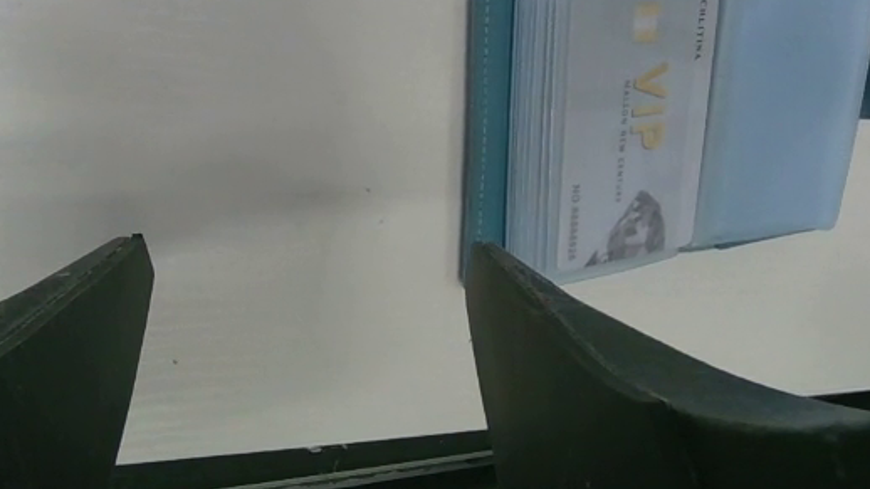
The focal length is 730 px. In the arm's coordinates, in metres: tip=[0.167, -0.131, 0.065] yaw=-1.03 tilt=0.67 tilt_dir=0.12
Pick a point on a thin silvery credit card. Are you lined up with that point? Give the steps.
Thin silvery credit card: pixel (635, 79)
Going straight down, the gripper lands at: (252, 172)
Offset right in the picture ≈ 0.114 m
Offset up in the picture ≈ 0.023 m
Picture right, in the arm's axes = (cos(yaw), sin(yaw)) = (cos(-1.03), sin(-1.03)) = (0.515, -0.857)
Picture up, in the arm's axes = (-sin(yaw), cos(yaw)) = (0.857, 0.515)
Move = offset right × picture right + offset up × picture up = 0.114 × (0.515, -0.857) + 0.023 × (0.857, 0.515) = (0.078, -0.086) m
New position = tip + move = (0.167, -0.131) + (0.078, -0.086) = (0.245, -0.217) m
Distance to move = √(0.078² + (-0.086)²) = 0.116 m
Lined up (within 0.02 m)? 0.116 ≥ 0.02, so no
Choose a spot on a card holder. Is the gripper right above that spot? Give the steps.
Card holder: pixel (800, 83)
Going straight down, the gripper lands at: (252, 172)
Offset right in the picture ≈ 0.183 m
Offset up in the picture ≈ 0.019 m
Picture right, in the arm's axes = (cos(yaw), sin(yaw)) = (cos(-1.03), sin(-1.03)) = (0.515, -0.857)
Picture up, in the arm's axes = (-sin(yaw), cos(yaw)) = (0.857, 0.515)
Move = offset right × picture right + offset up × picture up = 0.183 × (0.515, -0.857) + 0.019 × (0.857, 0.515) = (0.111, -0.147) m
New position = tip + move = (0.167, -0.131) + (0.111, -0.147) = (0.278, -0.278) m
Distance to move = √(0.111² + (-0.147)²) = 0.184 m
Lined up (within 0.02 m)? 0.184 ≥ 0.02, so no
